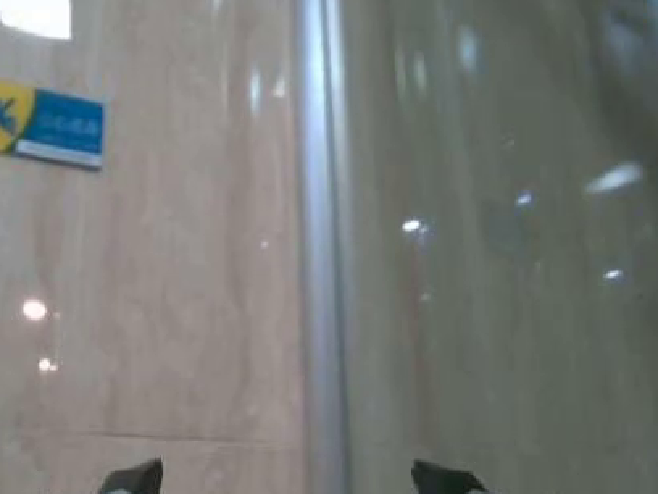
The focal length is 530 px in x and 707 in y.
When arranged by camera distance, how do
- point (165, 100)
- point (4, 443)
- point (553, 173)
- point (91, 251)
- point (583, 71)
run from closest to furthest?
point (4, 443) < point (91, 251) < point (165, 100) < point (553, 173) < point (583, 71)

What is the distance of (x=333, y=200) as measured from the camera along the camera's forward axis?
0.606 m

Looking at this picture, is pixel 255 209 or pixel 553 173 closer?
pixel 255 209

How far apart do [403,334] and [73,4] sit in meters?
0.457

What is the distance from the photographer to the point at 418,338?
611mm

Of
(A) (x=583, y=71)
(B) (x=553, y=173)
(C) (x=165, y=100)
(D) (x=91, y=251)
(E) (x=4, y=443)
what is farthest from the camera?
(A) (x=583, y=71)

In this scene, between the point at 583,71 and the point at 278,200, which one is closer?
the point at 278,200

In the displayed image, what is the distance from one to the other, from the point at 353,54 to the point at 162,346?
39.2cm

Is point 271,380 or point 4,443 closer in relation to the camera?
point 4,443

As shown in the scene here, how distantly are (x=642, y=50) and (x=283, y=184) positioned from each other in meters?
0.785

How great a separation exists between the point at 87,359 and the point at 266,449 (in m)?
0.181

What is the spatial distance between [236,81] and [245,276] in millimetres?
185

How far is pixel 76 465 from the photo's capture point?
424mm

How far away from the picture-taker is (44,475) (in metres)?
0.411

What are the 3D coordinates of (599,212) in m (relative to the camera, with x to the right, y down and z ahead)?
(0.404, -0.036, 0.849)

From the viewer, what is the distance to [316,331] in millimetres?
544

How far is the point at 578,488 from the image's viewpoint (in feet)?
2.197

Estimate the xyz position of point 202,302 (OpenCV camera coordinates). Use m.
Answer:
(-0.127, 0.043, 0.519)

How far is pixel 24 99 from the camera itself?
19.81 inches

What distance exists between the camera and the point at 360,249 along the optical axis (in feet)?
2.017

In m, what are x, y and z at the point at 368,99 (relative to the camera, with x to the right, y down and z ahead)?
(0.050, -0.139, 0.694)

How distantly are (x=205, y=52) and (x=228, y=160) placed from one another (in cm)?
10.8

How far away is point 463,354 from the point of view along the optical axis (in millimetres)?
635
